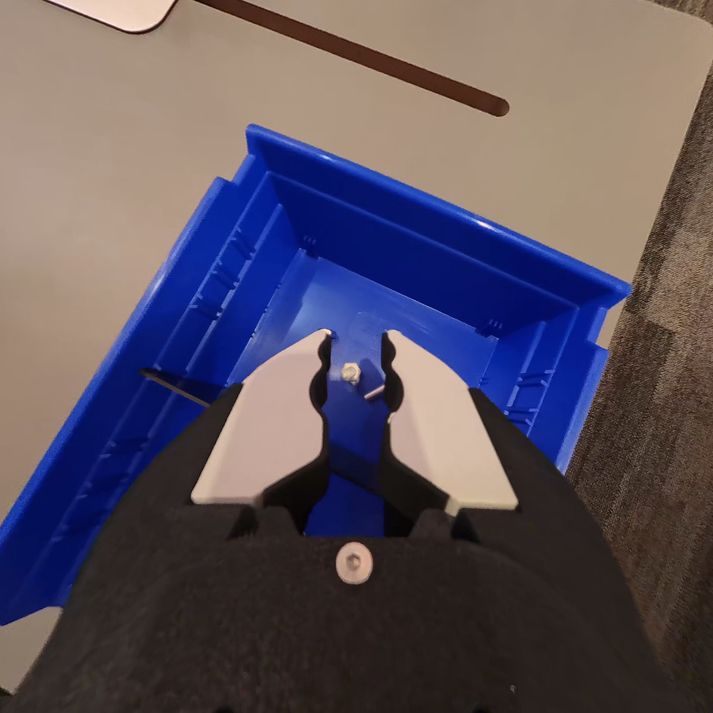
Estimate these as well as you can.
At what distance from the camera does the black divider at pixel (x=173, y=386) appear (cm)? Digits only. 15.5
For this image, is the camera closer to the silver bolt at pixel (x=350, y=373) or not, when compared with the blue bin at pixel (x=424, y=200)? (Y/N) N
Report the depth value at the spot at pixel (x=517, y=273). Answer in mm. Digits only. 167
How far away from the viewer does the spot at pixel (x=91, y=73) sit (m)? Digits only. 0.287
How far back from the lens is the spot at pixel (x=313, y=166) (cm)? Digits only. 16.4
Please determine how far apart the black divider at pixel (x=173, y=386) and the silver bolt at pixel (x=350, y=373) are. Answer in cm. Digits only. 11.3
